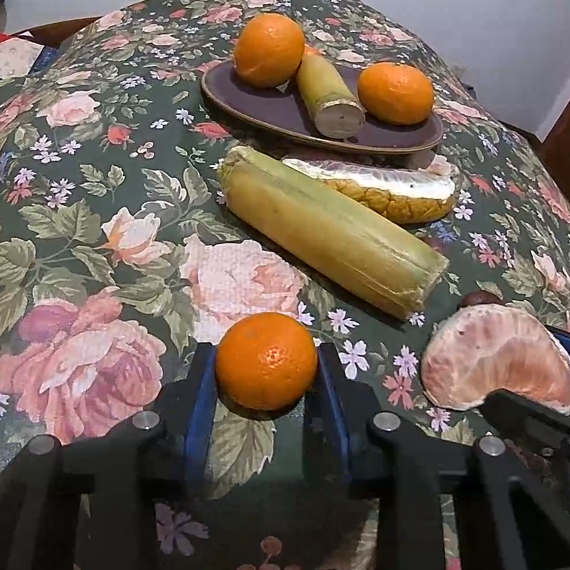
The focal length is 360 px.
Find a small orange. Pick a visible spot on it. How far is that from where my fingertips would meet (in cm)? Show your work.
Where the fingertips would meet: pixel (268, 356), depth ≈ 13.1 cm
Small orange: pixel (266, 356), depth ≈ 10.1 cm
Ahead = object depth - fingertip depth = 10.1 - 13.1 = -3.0 cm
Right of the fingertips ≈ 0.0 cm
Down from the fingertips ≈ -0.8 cm
Distance = √(ahead² + right² + down²) = √((-3.0)² + 0.0² + (-0.8)²) = 3.1 cm
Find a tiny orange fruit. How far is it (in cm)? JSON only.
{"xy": [269, 49], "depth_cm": 23.2}
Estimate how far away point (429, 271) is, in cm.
13.0
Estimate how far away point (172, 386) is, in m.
0.092
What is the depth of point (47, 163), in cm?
16.2
